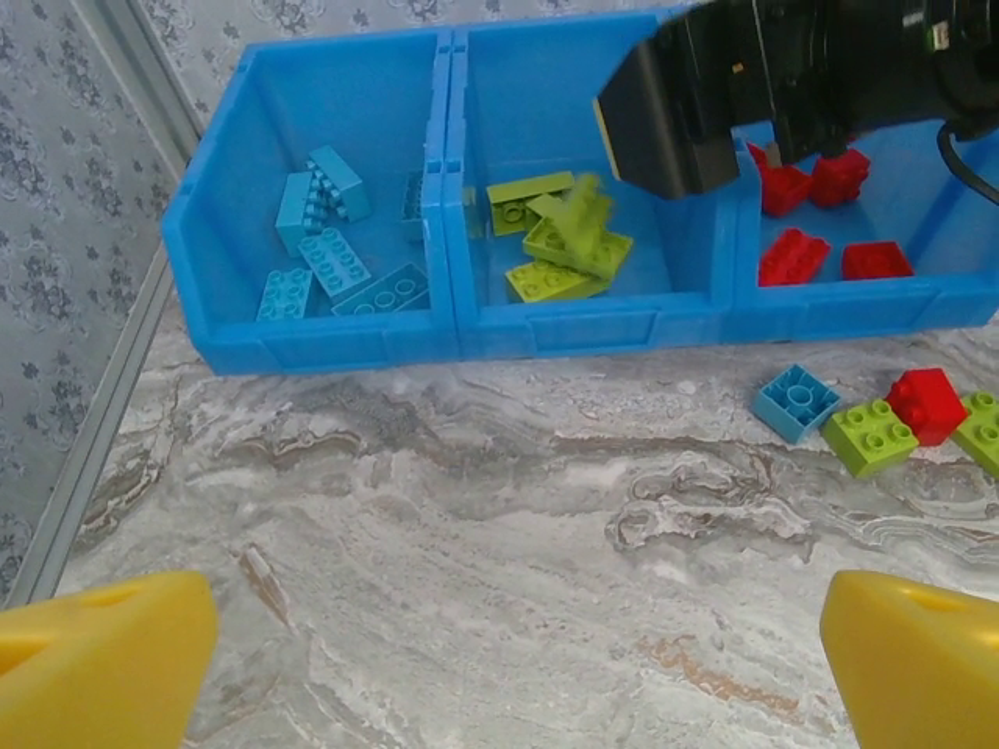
Input: Which way must the light blue square plastic brick seen at column 796, row 404 move, left or right in the image, to line up with the gripper? Format: JSON
Output: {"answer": "left"}
Input: Hey, if someone wanted to slide the green brick seen at column 868, row 437 so it lines up with the gripper, would they push it right or left in the photo? Format: JSON
Output: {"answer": "left"}
